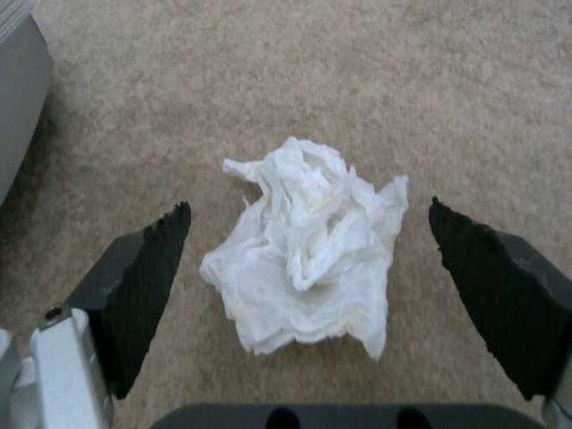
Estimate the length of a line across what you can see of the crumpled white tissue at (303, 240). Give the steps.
Actual size ≈ 9.1 cm
Edge pixels: (286, 344), (320, 144)
Size in the image = sqrt((320 - 286)^2 + (344 - 144)^2) = 203 px
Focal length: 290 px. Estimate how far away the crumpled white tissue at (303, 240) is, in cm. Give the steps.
Depth = focal length * actual size / size in the image = 290 * 9.1 / 203 = 13.0 cm
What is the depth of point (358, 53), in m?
0.244
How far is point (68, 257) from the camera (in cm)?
18.2
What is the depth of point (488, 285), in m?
0.090
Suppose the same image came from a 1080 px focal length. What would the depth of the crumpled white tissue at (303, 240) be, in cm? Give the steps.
Depth = focal length * actual size / size in the image = 1080 * 9.1 / 203 = 48.4 cm
